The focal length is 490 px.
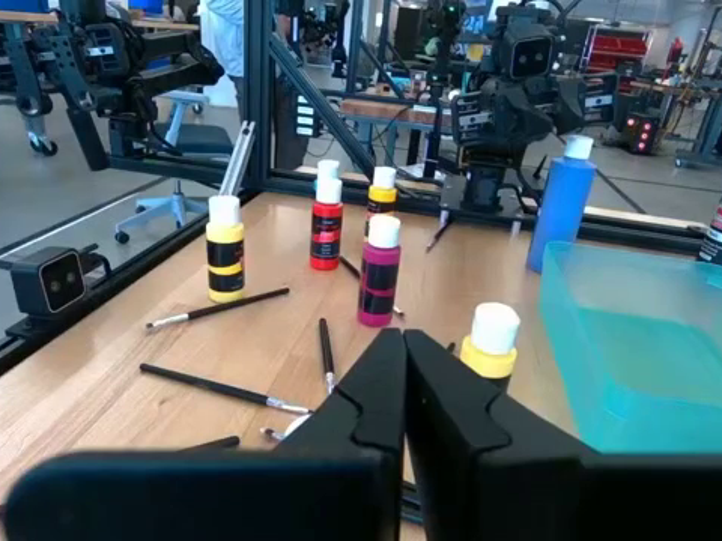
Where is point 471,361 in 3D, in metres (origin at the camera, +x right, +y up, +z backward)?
(0.068, -0.056, -0.303)

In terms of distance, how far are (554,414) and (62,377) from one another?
14.37 inches

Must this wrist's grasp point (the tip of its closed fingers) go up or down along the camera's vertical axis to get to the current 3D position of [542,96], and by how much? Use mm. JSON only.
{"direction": "up", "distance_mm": 211}

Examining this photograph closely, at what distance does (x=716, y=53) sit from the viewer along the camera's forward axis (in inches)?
171.64

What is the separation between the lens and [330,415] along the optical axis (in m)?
0.067

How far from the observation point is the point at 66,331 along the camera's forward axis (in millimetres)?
405

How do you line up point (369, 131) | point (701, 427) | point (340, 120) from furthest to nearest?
point (369, 131)
point (340, 120)
point (701, 427)

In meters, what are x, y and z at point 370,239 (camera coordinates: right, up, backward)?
(0.009, 0.027, -0.428)

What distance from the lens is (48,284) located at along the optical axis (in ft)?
1.287

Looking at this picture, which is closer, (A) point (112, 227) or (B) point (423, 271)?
(B) point (423, 271)

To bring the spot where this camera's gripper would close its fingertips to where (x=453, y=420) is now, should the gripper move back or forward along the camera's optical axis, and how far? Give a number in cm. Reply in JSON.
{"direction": "back", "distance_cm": 4.2}

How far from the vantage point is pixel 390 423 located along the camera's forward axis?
65mm

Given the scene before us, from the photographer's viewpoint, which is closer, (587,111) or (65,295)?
(65,295)

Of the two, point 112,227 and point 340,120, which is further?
point 112,227

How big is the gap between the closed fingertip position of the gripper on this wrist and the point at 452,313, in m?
0.393

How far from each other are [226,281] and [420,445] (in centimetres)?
39.5

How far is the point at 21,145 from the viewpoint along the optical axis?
3.926 metres

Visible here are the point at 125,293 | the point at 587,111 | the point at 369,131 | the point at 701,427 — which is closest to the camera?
the point at 701,427

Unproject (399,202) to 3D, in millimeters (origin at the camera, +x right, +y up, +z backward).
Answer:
(60, 107, -767)

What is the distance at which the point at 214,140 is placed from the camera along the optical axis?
8.093ft

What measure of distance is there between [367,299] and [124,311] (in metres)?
0.221

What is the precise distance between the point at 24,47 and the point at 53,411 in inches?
23.05

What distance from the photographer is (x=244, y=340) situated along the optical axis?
41.6 cm

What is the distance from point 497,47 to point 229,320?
45.0 centimetres

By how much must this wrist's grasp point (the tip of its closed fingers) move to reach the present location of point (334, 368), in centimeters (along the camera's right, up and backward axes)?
(-3.2, -6.1, -28.4)

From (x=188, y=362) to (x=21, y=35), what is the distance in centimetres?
59.3

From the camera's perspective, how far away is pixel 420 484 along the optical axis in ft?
0.287
